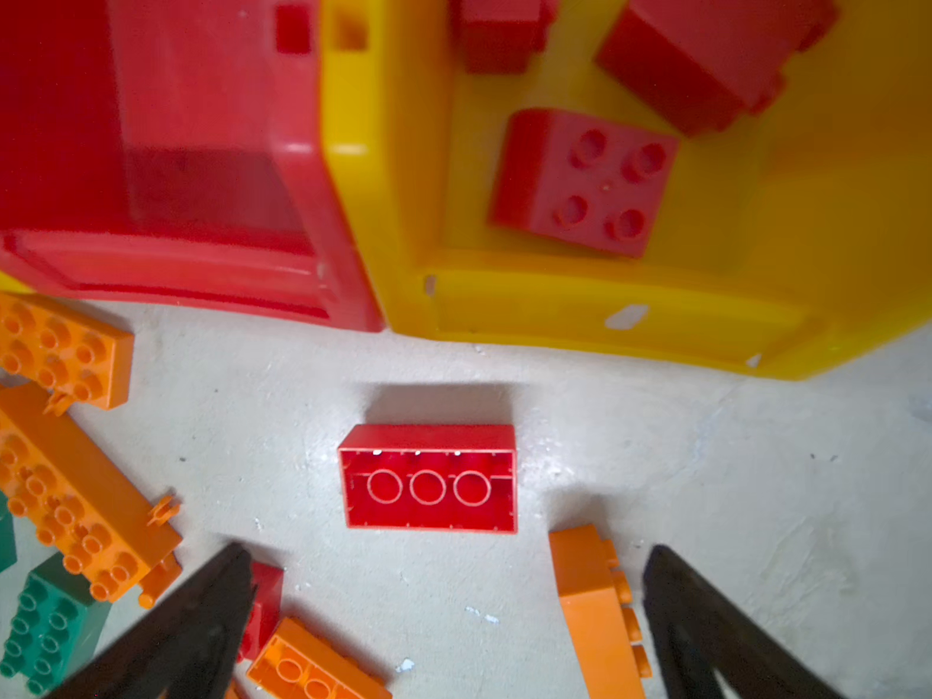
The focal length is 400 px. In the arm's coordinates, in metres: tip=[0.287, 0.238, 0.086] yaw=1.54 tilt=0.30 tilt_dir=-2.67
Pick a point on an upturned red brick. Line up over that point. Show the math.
Upturned red brick: at (428, 486)
Where the gripper would land: (463, 473)
Gap right in the image ≈ -0.013 m
Gap up in the image ≈ -0.007 m
Image right, in the arm's axes = (cos(yaw), sin(yaw)) = (cos(1.54), sin(1.54)) = (0.031, 1.000)
Image up, in the arm's axes = (-sin(yaw), cos(yaw)) = (-1.000, 0.031)
Move = gap right * image right + gap up * image up = -0.013 * (0.031, 1.000) + (-0.007) * (-1.000, 0.031) = (0.007, -0.013) m
Target = tip + move = (0.287, 0.238) + (0.007, -0.013) = (0.294, 0.225) m
Distance to move = sqrt(0.007^2 + (-0.013)^2) = 0.015 m
Lined up before the move (within 0.02 m)? 0.015 < 0.02, so yes
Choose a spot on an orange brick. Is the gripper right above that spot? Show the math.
Orange brick: at (593, 608)
Where the gripper would land: (463, 473)
Gap right in the image ≈ 0.046 m
Gap up in the image ≈ -0.042 m
Image right, in the arm's axes = (cos(yaw), sin(yaw)) = (cos(1.54), sin(1.54)) = (0.031, 1.000)
Image up, in the arm's axes = (-sin(yaw), cos(yaw)) = (-1.000, 0.031)
Move = gap right * image right + gap up * image up = 0.046 * (0.031, 1.000) + (-0.042) * (-1.000, 0.031) = (0.043, 0.045) m
Target = tip + move = (0.287, 0.238) + (0.043, 0.045) = (0.330, 0.283) m
Distance to move = sqrt(0.043^2 + 0.045^2) = 0.062 m
Lined up (within 0.02 m)? 0.062 >= 0.02, so no
